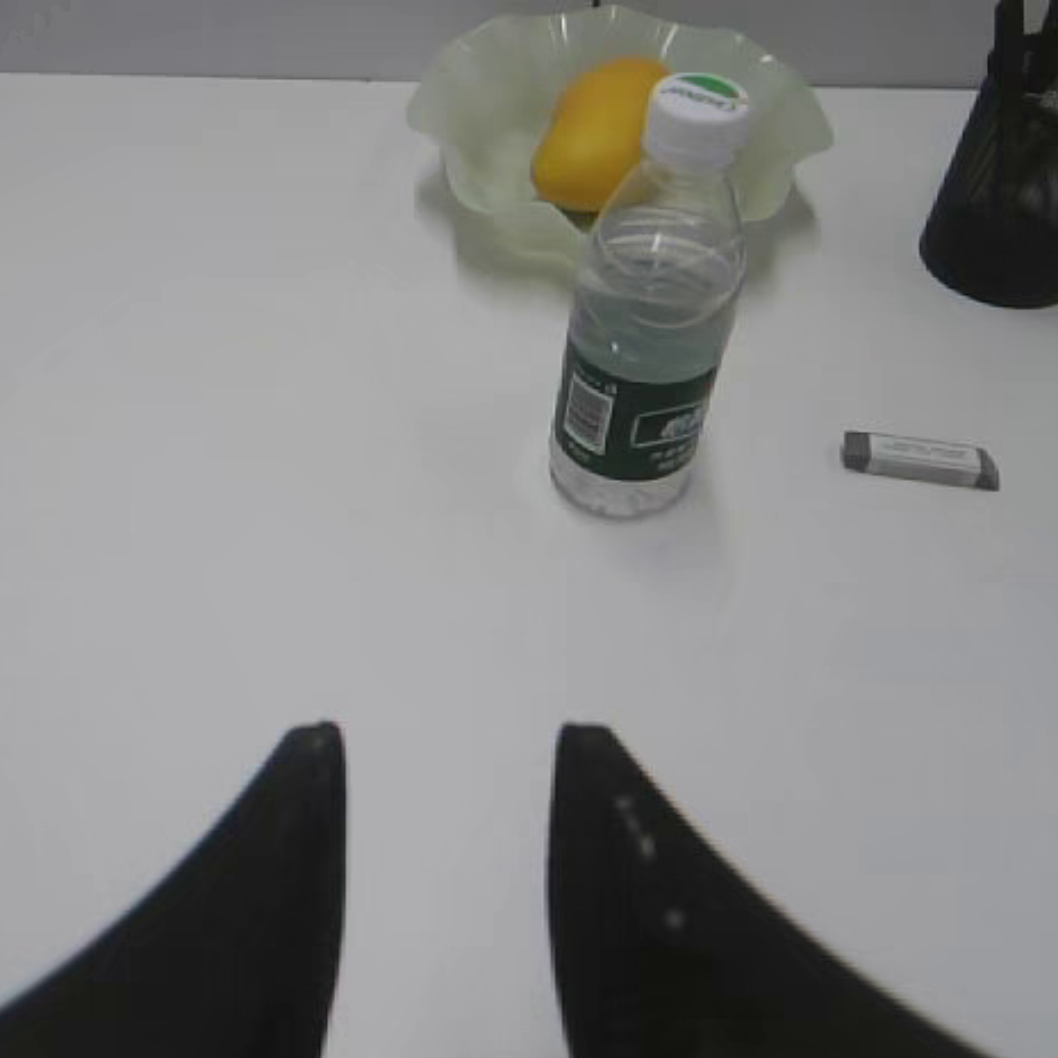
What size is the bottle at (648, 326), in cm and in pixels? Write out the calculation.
Actual size: about 17.0 cm
Edge pixels: (604, 512), (708, 76)
Size in the image = sqrt((708 - 604)^2 + (512 - 76)^2) = 448 px
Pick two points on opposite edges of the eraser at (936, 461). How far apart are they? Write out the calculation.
Actual size: about 6.3 cm
Edge pixels: (842, 448), (997, 470)
Size in the image = sqrt((997 - 842)^2 + (470 - 448)^2) = 157 px
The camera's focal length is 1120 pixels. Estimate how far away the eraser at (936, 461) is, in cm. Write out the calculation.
Depth = focal length * actual size / size in the image = 1120 * 6.3 / 157 = 44.9 cm
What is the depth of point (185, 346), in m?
0.524
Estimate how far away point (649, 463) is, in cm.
43.4
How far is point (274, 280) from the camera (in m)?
0.559
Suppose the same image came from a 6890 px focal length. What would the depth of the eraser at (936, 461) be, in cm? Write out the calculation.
Depth = focal length * actual size / size in the image = 6890 * 6.3 / 157 = 276.5 cm
